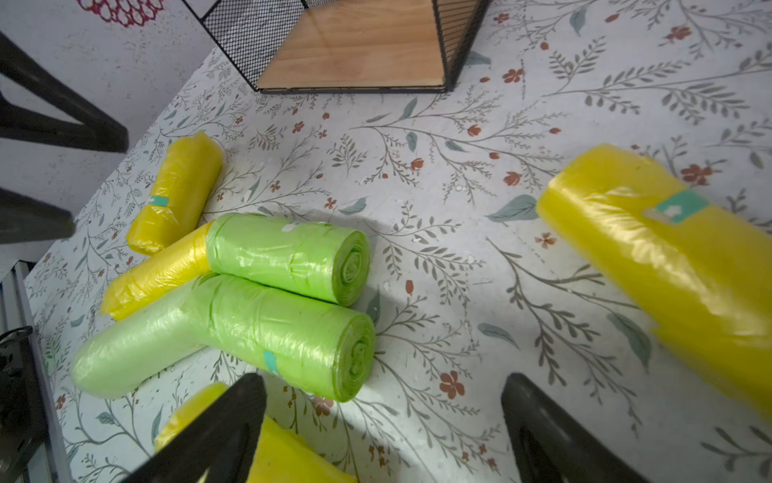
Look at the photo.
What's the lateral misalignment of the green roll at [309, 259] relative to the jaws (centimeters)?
Best guess: 5 centimeters to the left.
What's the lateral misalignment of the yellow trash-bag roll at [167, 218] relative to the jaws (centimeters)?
Best guess: 23 centimeters to the left.
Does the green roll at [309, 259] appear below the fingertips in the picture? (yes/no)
No.
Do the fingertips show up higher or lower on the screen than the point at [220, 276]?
The fingertips are lower in the picture.
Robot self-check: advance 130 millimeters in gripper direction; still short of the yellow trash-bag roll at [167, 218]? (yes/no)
yes
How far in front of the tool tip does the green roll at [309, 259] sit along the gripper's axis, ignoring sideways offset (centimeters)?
About 9 centimeters, forward only.
